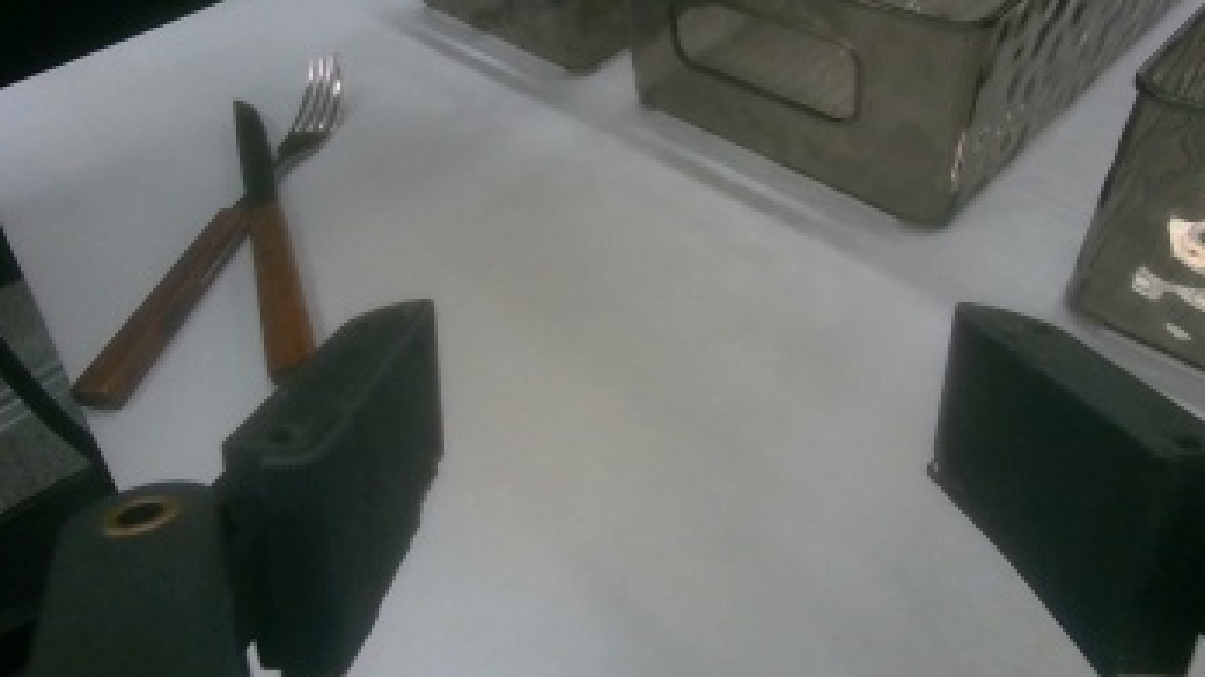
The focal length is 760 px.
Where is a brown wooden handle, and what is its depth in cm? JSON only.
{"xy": [109, 383], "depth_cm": 25.4}
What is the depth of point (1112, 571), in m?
0.072
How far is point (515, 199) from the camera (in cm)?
30.4
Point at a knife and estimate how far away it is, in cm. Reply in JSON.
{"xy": [276, 269], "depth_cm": 28.2}
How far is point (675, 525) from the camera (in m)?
0.197
